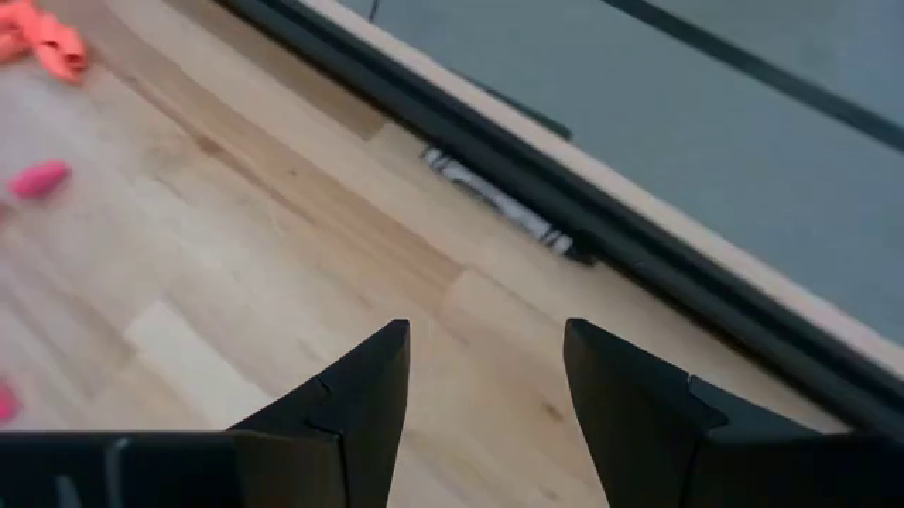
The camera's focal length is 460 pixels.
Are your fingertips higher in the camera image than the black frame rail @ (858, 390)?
yes
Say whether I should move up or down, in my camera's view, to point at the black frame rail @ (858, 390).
down
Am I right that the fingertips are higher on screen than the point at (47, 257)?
no
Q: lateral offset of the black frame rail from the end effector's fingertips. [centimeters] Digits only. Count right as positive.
+13.5
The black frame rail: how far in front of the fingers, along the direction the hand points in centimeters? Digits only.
3.9
